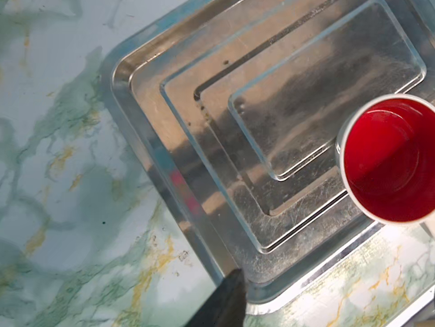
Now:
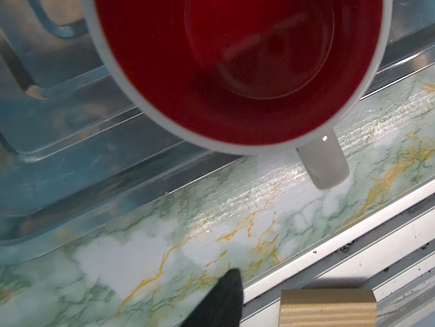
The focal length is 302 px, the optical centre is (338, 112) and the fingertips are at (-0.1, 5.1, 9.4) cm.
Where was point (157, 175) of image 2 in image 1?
[337, 250]
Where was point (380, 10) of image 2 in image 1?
out of view
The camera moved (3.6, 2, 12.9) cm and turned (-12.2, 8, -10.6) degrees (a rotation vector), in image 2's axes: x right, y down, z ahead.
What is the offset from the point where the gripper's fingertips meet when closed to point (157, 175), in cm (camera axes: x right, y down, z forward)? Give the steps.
Same point in image 1: (337, 250)
Lens distortion: small
Corrected for the turn = (337, 250) rotated by (12.2, -8, 10.6) degrees = (278, 174)
Shift in x = 278 - 157 = 121 px
Pixels from centre = 278 - 338 = -60 px
Depth = (focal length * move right - pixels from centre * move ahead) / shift = (302 * 3.6 - (-60) * 12.9) / 121 = (1087.2 - (-774)) / 121 = 1861.2 / 121 = 15.4 cm
Right of the camera ≈ -9.3 cm
Down from the camera ≈ 3.0 cm
From the fingertips = (right, down, depth) - fingertips = (-9.3, 3.0, 15.4) - (-0.1, 5.1, 9.4) = (-9.2, -2.1, 6.0) cm
Between the fingers? no
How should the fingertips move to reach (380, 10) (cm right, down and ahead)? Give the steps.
Same point in image 1: out of view, so can't triangulate
Depth by eye ≈ 9.3 cm
Right of the camera ≈ 1.3 cm
Down from the camera ≈ -2.9 cm
From the fingertips = (right, down, depth) - fingertips = (1.3, -2.9, 9.3) - (-0.1, 5.1, 9.4) = (1.4, -8.0, -0.1) cm
Between the fingers? no
